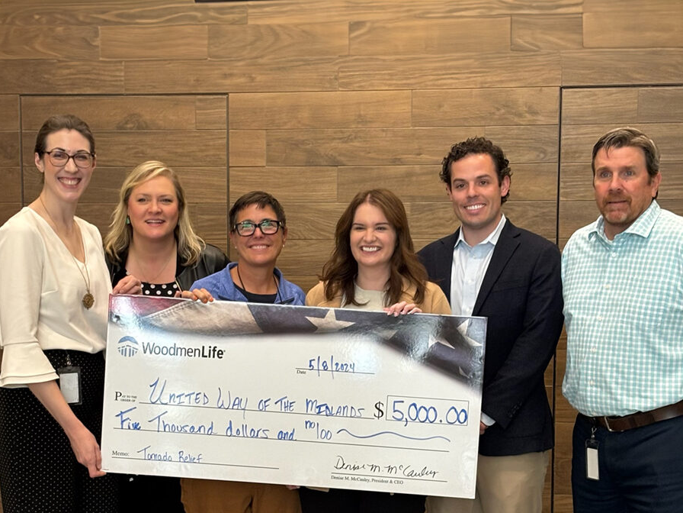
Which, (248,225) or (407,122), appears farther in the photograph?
(407,122)

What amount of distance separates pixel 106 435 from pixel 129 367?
0.24 m

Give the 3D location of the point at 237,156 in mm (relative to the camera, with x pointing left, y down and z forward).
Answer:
(553, -528, 3650)

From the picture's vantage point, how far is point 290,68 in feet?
11.7

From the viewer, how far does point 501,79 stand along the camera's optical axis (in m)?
3.45

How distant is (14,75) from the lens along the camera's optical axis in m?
3.75

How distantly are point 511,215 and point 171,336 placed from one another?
193 centimetres

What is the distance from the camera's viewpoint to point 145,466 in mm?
2312

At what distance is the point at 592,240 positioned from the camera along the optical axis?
2.41 m

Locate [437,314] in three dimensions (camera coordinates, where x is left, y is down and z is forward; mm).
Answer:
(-308, 188, 2211)

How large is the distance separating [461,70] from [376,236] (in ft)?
4.86

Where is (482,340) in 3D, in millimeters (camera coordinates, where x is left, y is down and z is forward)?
(-446, 267, 2182)

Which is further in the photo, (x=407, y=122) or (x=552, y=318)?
(x=407, y=122)

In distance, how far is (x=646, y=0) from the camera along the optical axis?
3.38 m

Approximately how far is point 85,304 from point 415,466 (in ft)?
3.97

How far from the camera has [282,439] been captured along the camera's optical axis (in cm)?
227

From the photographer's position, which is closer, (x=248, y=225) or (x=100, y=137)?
(x=248, y=225)

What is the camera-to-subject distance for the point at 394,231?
2416 mm

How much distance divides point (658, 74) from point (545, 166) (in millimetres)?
702

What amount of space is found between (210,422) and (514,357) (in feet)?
3.48

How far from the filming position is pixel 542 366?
7.86ft
